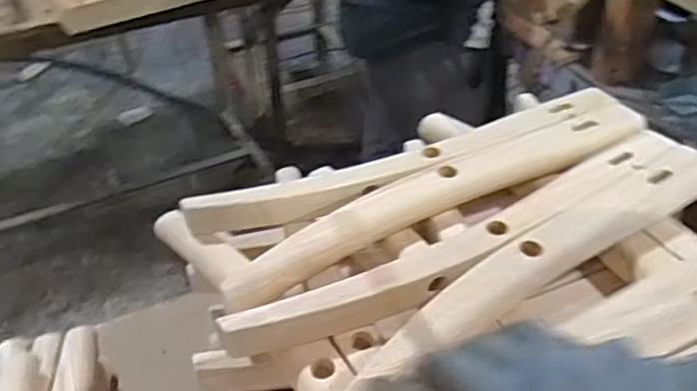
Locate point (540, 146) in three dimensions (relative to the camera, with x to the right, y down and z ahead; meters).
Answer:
(0.186, -0.048, 0.632)

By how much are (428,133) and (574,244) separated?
0.254 m

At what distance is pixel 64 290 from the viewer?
1.969 metres

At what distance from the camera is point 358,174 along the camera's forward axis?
605 mm

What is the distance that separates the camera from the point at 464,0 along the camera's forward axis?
4.068 feet

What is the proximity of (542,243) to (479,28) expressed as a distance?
85.2cm

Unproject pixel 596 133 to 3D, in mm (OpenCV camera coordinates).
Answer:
(245, -62, 642)

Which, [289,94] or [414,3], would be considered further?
[289,94]

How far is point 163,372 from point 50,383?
0.463ft

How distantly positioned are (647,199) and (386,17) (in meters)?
0.831

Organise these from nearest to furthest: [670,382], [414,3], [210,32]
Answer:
[670,382] < [414,3] < [210,32]

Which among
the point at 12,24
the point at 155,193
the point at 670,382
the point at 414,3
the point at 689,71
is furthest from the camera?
the point at 155,193

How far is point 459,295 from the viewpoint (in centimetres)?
47.4

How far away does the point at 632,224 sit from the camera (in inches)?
21.49

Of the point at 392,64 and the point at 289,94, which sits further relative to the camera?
the point at 289,94

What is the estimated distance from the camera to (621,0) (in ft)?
3.370

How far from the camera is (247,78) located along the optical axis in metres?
2.536

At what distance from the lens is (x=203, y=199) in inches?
22.99

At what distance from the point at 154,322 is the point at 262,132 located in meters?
1.645

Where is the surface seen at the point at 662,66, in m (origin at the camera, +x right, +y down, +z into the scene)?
(0.548, -0.226, 1.137)

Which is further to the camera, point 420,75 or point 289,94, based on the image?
point 289,94

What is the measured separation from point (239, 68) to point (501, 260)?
2183mm

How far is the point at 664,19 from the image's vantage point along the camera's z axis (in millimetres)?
1108
